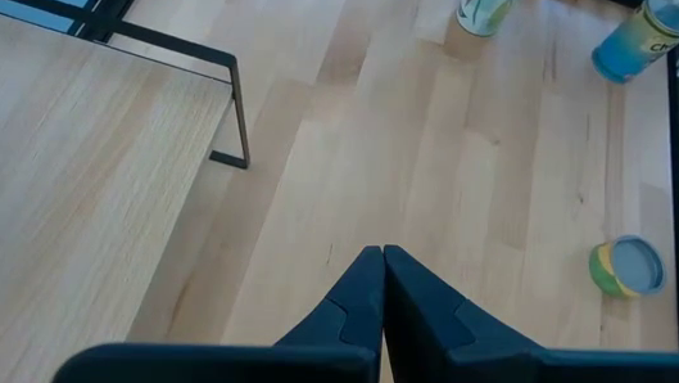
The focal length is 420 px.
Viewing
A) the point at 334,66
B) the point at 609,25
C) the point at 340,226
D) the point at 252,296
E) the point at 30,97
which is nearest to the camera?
the point at 30,97

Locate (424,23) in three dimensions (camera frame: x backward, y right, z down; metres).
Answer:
(-0.559, 0.114, -0.226)

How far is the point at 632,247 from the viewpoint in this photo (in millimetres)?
452

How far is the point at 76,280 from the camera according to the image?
0.252 m

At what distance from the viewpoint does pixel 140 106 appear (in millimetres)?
297

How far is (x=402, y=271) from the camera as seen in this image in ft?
0.286

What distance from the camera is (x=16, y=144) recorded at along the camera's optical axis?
10.81 inches

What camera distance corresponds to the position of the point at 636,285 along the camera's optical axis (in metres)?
0.436

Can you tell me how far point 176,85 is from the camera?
307 millimetres

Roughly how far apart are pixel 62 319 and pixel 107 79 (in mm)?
167

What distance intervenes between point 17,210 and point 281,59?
12.85 inches

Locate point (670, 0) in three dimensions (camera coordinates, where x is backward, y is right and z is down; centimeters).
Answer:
(-49.6, 40.1, -23.1)

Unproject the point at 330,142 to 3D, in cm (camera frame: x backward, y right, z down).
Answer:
(-47.5, -1.0, -5.6)

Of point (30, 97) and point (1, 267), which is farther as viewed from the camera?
point (30, 97)

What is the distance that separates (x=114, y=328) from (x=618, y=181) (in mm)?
562

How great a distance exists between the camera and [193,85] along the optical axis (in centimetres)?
30.9

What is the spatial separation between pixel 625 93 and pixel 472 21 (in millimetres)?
239

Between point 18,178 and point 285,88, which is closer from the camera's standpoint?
point 18,178

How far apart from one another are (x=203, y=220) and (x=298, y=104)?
17.1 cm

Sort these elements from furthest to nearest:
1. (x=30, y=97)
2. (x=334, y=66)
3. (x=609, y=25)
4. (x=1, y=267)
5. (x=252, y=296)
(x=609, y=25), (x=334, y=66), (x=252, y=296), (x=30, y=97), (x=1, y=267)

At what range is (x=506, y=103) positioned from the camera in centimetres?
53.2

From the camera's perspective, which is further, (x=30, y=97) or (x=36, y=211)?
(x=30, y=97)

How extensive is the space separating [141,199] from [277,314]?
184mm
